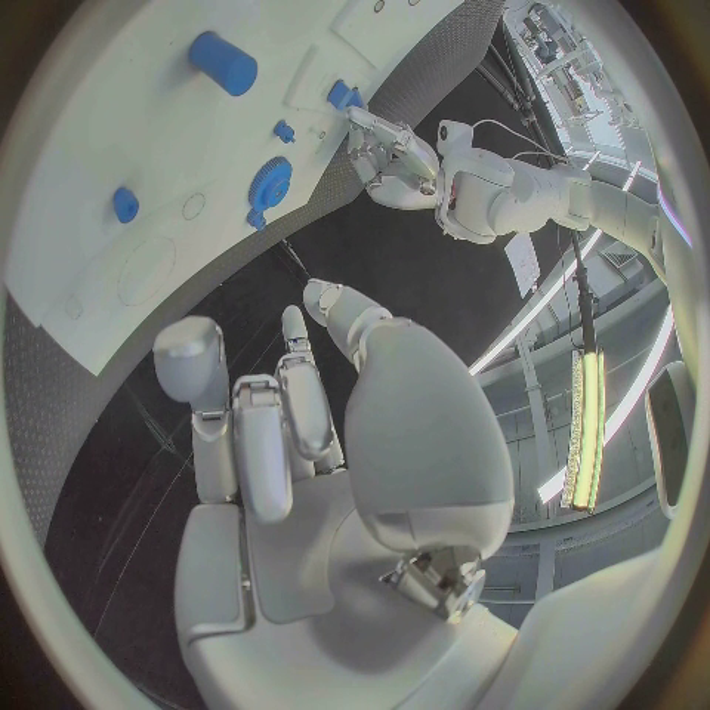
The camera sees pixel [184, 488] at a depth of 53.4 cm.
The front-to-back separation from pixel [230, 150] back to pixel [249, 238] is 15.5 cm.
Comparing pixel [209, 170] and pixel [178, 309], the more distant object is pixel [178, 309].
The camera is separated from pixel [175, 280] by 16.8 cm.
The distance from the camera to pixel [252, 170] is 16.1 cm.
